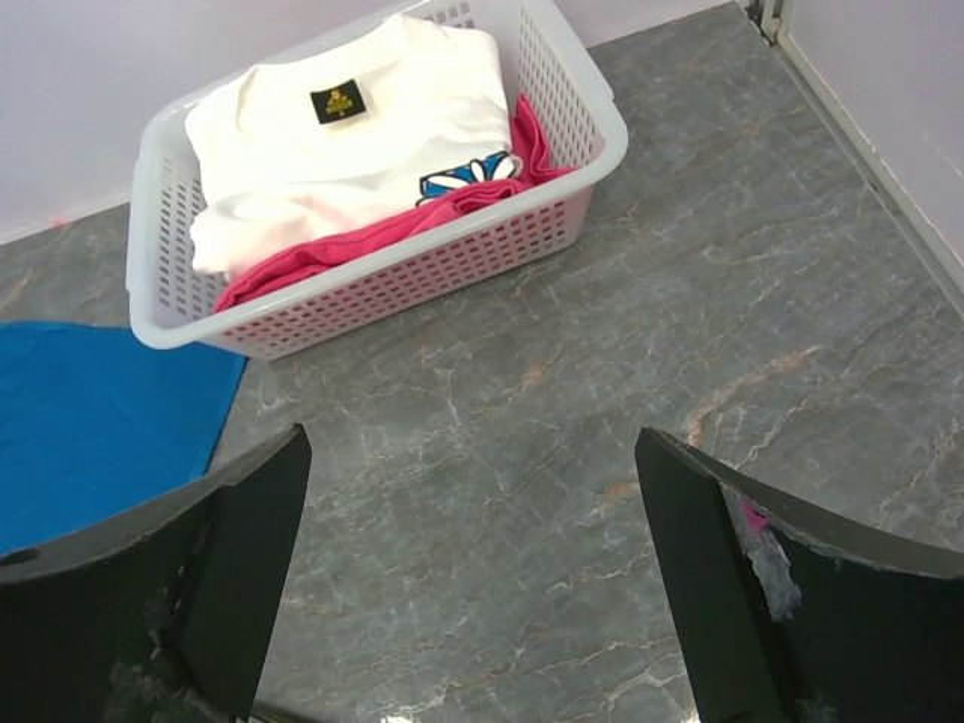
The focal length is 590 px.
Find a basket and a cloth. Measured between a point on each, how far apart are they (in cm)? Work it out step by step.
Basket: pixel (547, 67), depth ~ 44.4 cm
Cloth: pixel (292, 173), depth ~ 46.1 cm
Gap in the image plane ~ 21.2 cm
Depth gap = 46.1 - 44.4 = 1.7 cm
Total distance = sqrt(gap in the image plane**2 + depth gap**2) = sqrt(21.2**2 + 1.7**2) = 21.3 cm
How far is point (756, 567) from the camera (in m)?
0.09
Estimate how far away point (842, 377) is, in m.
0.36
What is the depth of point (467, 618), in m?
0.35
